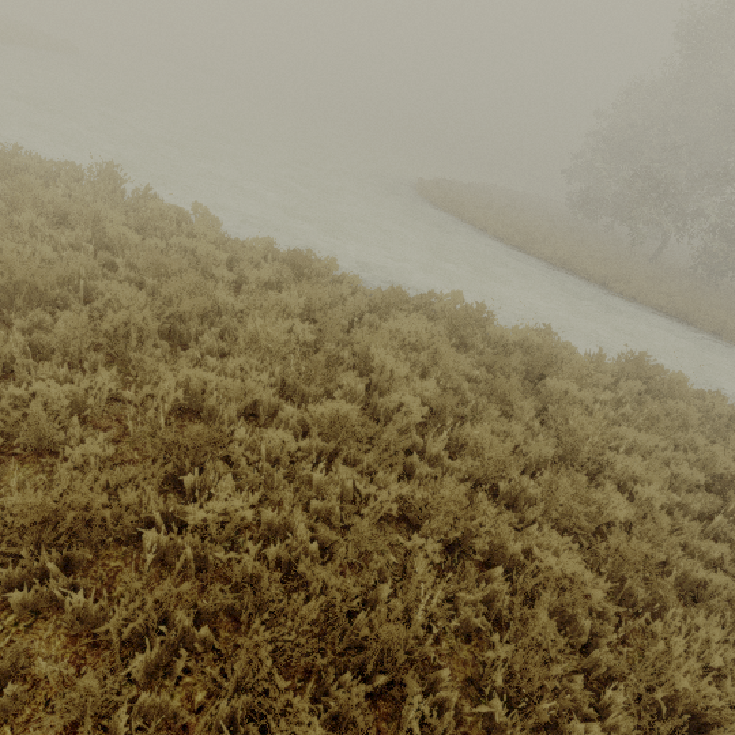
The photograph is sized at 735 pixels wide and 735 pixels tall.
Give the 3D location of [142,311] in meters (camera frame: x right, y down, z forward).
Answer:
(-2.83, -0.72, 5.31)

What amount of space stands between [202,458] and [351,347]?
3083 mm

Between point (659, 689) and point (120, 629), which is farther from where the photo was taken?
point (659, 689)

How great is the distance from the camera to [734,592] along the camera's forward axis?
15.5 feet

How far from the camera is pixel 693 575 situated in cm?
489

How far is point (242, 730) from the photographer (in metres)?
2.52

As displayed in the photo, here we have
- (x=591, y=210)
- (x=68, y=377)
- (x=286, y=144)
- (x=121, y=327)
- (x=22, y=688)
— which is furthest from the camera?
(x=591, y=210)

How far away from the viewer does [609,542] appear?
5.01 meters

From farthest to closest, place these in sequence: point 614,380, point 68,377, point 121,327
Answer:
1. point 614,380
2. point 121,327
3. point 68,377

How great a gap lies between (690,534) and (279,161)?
70.9ft

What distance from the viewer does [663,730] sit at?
3.40 meters

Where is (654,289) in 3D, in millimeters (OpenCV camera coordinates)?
(12475, -3478, 19594)

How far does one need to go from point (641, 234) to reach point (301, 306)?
24304mm

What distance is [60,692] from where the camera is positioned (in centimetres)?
239

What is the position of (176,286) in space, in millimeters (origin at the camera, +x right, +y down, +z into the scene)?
(-2623, -1120, 5803)

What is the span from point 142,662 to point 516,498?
405 centimetres

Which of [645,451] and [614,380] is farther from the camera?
[614,380]

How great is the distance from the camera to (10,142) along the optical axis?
35.9ft

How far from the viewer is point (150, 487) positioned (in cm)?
338

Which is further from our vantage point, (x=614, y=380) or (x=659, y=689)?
(x=614, y=380)
